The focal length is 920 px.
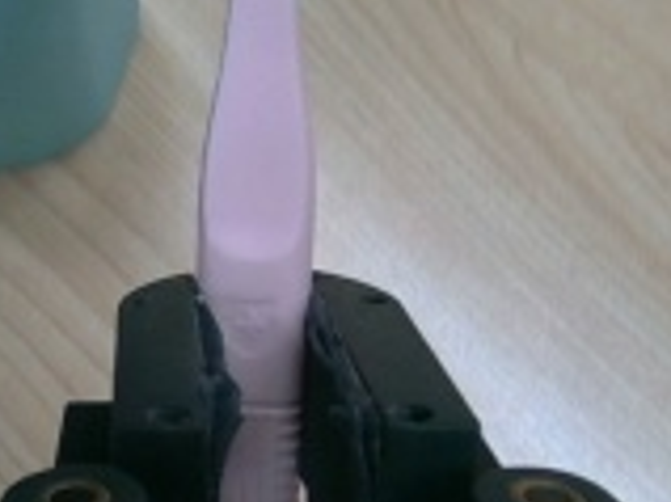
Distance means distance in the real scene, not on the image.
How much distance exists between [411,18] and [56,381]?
5.14 inches

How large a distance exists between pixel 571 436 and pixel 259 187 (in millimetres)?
157

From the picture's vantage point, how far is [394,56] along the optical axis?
0.246 meters

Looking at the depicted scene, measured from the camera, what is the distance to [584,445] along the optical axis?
0.727 feet

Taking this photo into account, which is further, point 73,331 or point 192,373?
point 73,331

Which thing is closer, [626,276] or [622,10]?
[626,276]

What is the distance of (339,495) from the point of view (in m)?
0.082

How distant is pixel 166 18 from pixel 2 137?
6.3 centimetres

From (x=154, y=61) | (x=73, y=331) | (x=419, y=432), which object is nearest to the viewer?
(x=419, y=432)

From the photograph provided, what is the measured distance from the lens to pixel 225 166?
8.5cm

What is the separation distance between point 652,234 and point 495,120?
1.81 inches

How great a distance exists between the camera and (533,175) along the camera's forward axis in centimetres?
23.9

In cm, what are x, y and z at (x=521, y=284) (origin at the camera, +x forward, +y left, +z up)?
(23.1, -4.3, -0.8)

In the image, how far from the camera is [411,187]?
0.774 ft

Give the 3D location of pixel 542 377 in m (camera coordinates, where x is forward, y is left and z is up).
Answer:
(0.225, -0.047, -0.030)

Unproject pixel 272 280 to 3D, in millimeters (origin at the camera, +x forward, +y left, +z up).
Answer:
(87, 6, -3)

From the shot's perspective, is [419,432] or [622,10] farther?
[622,10]

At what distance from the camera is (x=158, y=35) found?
243 millimetres

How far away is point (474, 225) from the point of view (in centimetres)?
23.4

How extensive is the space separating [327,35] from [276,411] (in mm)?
170

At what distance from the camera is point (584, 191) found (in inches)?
9.40

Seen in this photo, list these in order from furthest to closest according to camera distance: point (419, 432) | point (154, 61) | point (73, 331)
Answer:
point (154, 61) > point (73, 331) > point (419, 432)
